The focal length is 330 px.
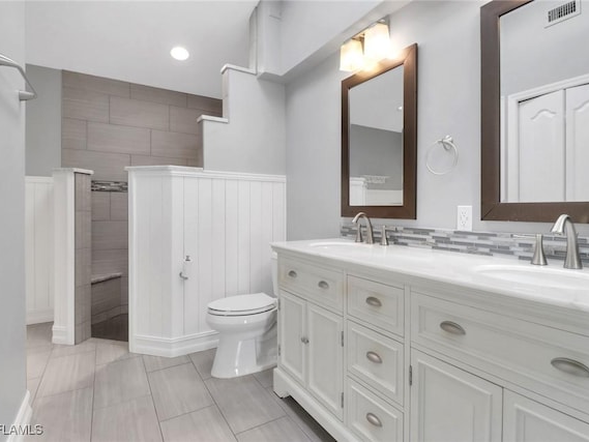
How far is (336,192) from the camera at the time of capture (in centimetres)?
232

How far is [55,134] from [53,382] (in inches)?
87.1

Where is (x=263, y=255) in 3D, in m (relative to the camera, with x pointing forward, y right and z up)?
(2.83, -0.26, -0.29)

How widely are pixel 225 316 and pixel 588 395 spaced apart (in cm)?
176

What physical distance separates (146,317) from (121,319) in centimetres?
99

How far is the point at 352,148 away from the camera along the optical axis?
215 cm

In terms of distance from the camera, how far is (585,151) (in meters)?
1.12

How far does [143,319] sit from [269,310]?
1.02 metres

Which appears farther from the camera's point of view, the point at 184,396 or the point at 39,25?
the point at 39,25

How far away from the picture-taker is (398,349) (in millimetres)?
1122

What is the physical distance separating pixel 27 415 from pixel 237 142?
6.87ft

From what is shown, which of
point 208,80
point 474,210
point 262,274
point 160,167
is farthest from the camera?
point 208,80

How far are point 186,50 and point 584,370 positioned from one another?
134 inches

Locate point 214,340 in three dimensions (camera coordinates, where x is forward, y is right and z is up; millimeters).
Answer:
(2618, -629, -942)

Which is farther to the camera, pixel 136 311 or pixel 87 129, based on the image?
pixel 87 129

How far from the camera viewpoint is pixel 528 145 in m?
1.27

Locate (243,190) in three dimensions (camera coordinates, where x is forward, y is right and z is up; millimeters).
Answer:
(2730, -418, 249)

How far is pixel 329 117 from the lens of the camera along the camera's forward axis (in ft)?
7.75

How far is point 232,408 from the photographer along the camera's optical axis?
1779 millimetres

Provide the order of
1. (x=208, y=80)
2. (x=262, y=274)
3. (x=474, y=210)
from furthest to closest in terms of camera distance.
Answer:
(x=208, y=80) > (x=262, y=274) > (x=474, y=210)

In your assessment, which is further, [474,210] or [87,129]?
[87,129]

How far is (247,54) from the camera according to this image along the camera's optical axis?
10.5 feet

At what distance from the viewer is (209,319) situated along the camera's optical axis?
2.11 meters
